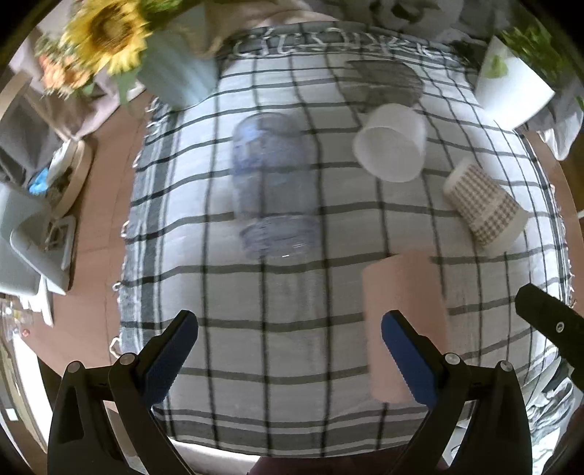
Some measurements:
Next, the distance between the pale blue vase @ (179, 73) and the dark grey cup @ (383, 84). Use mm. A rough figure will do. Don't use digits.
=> two hundred sixty-four millimetres
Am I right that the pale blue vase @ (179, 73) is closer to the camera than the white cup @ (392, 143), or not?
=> no
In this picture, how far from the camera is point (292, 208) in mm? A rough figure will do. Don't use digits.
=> one hundred fifty-nine millimetres
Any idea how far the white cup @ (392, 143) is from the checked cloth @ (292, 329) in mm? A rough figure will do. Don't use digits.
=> one hundred ninety-one millimetres
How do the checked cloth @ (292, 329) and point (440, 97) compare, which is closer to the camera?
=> the checked cloth @ (292, 329)
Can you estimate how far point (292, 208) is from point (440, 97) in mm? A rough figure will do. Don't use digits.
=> three hundred thirty-one millimetres
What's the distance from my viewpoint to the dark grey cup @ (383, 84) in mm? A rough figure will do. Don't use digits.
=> two hundred five millimetres
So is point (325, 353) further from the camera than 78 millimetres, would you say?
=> yes
